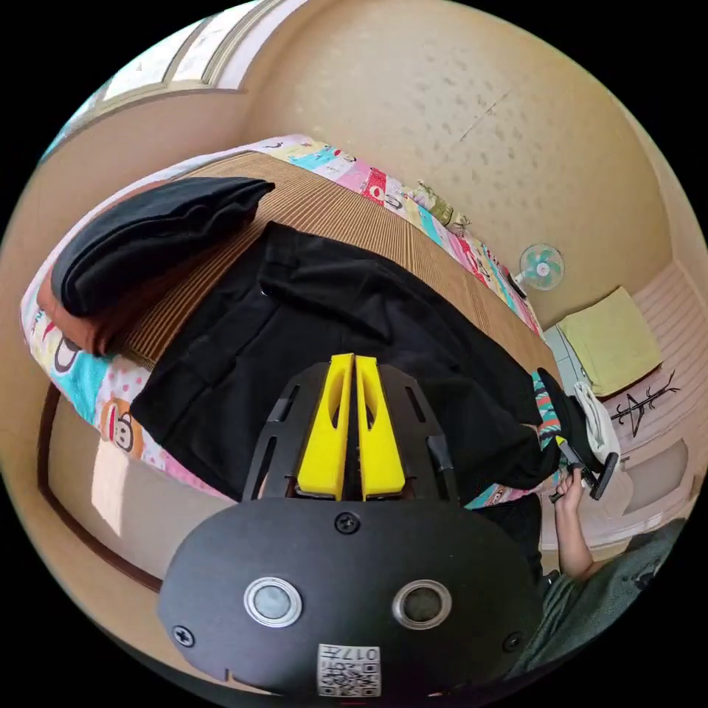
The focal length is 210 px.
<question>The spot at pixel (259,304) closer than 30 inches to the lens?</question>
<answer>Yes</answer>
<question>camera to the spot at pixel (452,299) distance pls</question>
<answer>26.4 inches</answer>
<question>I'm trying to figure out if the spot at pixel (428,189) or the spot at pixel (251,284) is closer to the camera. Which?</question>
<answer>The spot at pixel (251,284)</answer>
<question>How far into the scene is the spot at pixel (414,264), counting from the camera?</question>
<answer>25.1 inches</answer>
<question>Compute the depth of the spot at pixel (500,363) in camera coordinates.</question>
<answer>25.5 inches</answer>
